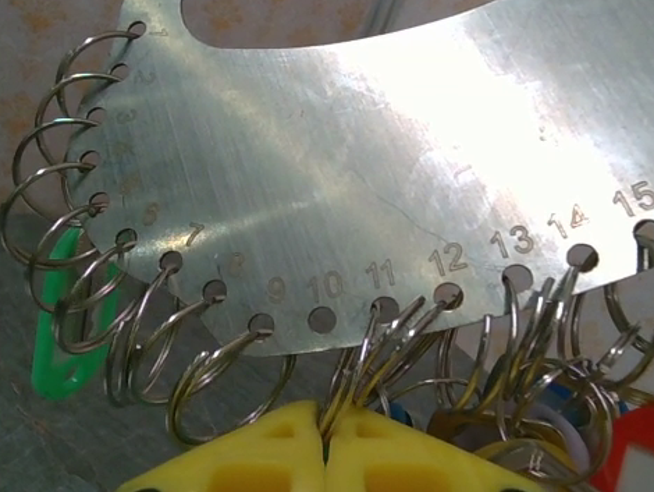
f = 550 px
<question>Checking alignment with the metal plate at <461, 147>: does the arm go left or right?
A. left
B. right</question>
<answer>B. right</answer>
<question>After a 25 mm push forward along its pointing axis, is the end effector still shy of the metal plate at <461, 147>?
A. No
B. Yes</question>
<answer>A. No</answer>
